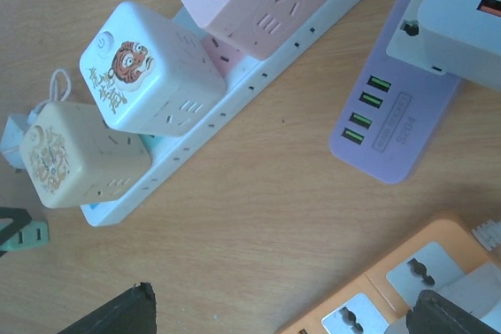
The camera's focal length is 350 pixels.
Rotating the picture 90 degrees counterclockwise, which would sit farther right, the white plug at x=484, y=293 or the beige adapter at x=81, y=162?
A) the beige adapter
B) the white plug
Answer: B
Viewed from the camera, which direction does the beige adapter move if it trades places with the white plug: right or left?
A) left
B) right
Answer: B
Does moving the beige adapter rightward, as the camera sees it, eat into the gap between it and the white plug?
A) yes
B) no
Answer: A
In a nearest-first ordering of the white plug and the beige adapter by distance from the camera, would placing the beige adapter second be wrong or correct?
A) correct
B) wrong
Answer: A
